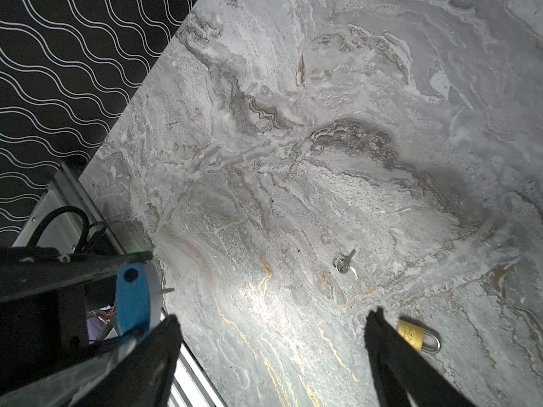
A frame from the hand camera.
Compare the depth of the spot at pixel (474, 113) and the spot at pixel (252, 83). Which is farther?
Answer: the spot at pixel (252, 83)
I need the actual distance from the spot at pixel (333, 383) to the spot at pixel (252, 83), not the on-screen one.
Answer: 41.4 cm
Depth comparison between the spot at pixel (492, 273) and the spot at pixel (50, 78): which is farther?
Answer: the spot at pixel (50, 78)
